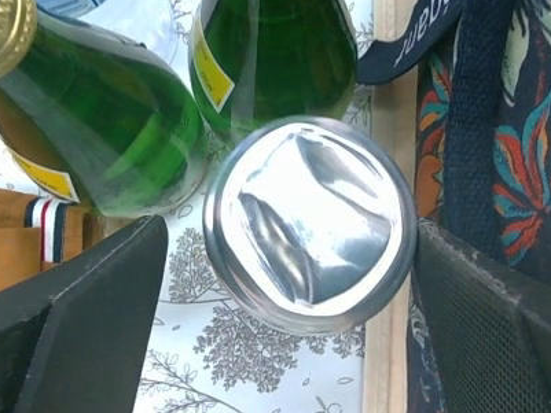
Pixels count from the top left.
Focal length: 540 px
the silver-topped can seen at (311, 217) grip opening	5.2 cm
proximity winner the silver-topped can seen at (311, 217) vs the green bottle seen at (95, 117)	The silver-topped can
